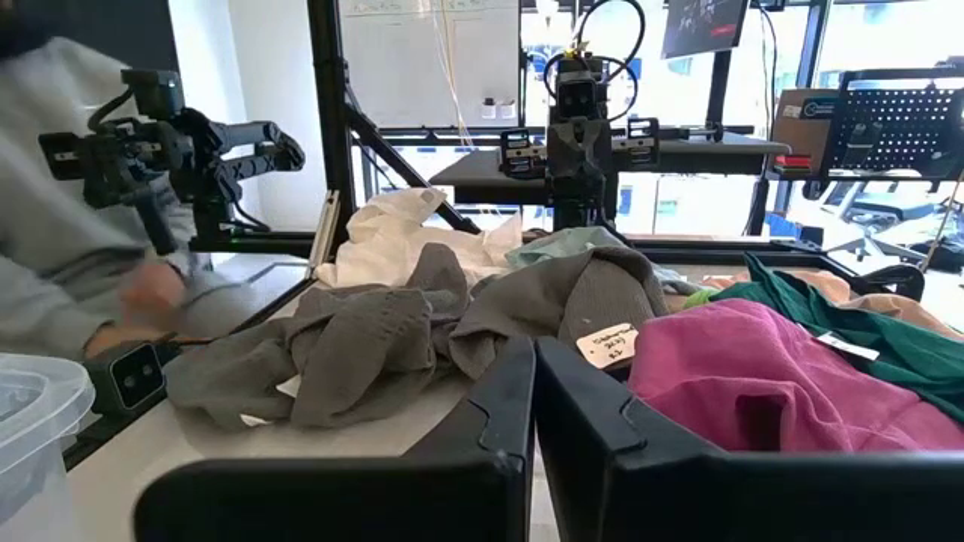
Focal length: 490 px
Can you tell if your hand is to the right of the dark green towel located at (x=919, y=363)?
nope
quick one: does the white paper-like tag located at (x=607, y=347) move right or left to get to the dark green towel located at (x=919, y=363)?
right
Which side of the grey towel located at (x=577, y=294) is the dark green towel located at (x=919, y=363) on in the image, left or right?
right
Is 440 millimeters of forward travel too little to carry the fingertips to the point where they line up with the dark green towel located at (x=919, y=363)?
nope
